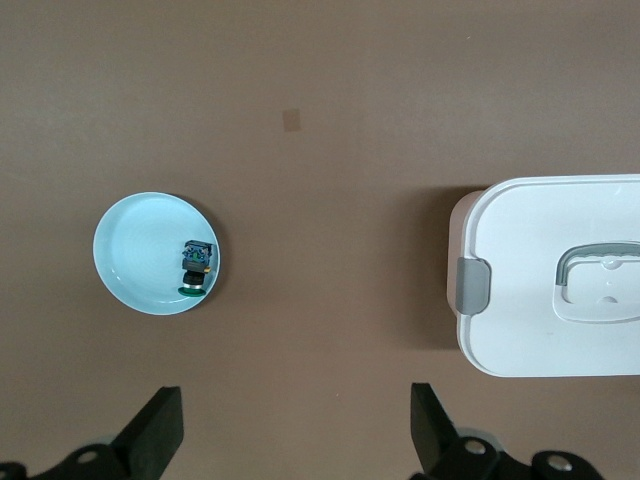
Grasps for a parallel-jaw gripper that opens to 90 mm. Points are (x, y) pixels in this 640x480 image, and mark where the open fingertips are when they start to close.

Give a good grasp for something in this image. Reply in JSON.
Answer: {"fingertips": [[176, 280], [196, 310]]}

